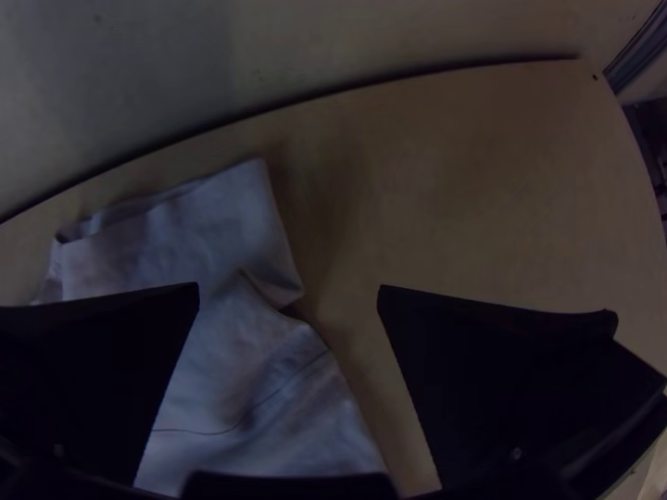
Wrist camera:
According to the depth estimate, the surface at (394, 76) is 19cm from the camera.
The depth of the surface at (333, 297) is 16cm.
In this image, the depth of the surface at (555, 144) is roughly 17cm.
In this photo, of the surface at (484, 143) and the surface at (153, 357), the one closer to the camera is the surface at (153, 357).
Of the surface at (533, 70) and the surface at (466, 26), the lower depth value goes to the surface at (466, 26).
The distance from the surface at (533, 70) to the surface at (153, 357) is 28cm.
